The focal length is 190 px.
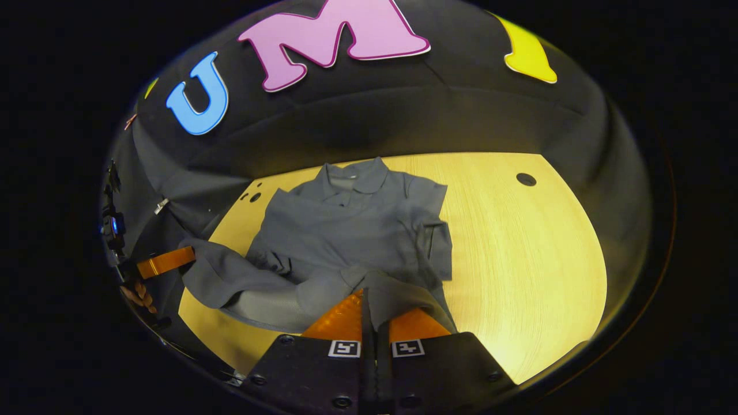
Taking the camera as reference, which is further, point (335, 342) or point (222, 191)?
point (222, 191)

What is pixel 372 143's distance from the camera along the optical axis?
1.602 ft

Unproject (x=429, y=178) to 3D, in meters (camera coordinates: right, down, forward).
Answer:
(0.132, -0.085, 0.394)

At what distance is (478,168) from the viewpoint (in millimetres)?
414

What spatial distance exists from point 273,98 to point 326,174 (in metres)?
0.295

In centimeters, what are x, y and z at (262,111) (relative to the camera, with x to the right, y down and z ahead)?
(-29.2, -31.1, 36.9)

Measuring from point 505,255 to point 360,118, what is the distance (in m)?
0.455

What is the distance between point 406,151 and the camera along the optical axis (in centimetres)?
50.7

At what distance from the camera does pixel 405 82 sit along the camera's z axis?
296mm

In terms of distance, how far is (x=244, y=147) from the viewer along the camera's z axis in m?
0.504

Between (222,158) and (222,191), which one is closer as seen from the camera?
(222,158)

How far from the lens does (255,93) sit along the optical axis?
0.307 metres

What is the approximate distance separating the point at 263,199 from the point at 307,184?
20.9cm

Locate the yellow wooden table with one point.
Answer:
(530,253)

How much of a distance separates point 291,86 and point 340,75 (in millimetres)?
120

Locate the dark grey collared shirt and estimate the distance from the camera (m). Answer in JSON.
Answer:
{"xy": [351, 230], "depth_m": 0.353}

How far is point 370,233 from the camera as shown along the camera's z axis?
0.337m

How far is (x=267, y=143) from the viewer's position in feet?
1.623

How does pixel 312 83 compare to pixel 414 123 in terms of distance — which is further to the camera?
pixel 414 123
